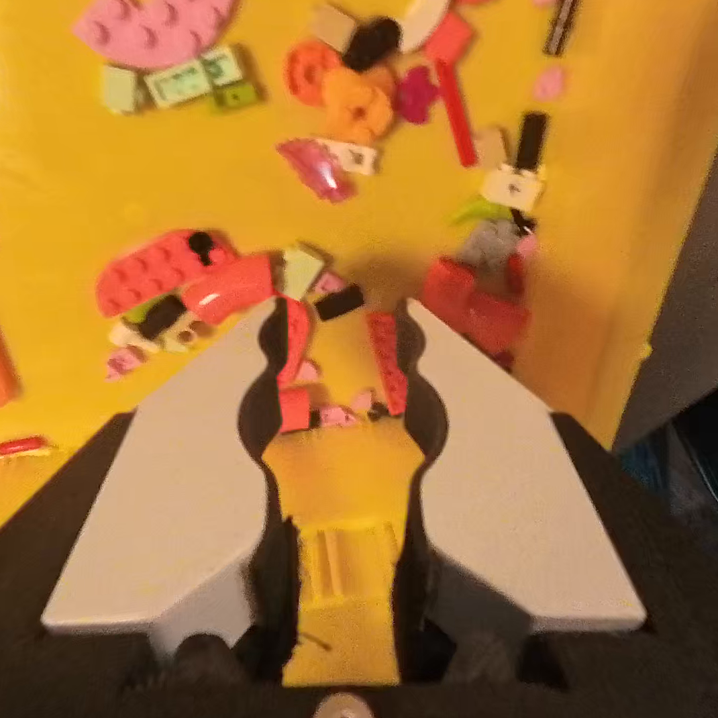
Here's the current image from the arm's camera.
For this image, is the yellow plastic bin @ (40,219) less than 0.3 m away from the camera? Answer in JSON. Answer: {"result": true}
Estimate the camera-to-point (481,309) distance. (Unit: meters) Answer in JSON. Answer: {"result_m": 0.199}
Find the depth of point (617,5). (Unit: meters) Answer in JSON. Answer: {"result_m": 0.140}
